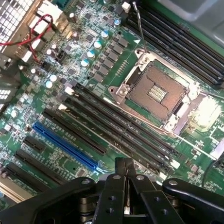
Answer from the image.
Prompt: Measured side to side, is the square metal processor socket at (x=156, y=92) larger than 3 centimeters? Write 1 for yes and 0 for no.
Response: 1

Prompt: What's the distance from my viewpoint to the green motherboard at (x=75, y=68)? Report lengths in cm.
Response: 23.4 centimeters, roughly.

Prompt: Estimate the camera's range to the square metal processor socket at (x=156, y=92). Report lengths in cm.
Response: It's about 23.3 centimeters away.

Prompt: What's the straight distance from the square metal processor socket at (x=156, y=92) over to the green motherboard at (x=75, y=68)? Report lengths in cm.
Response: Around 10.3 centimeters.

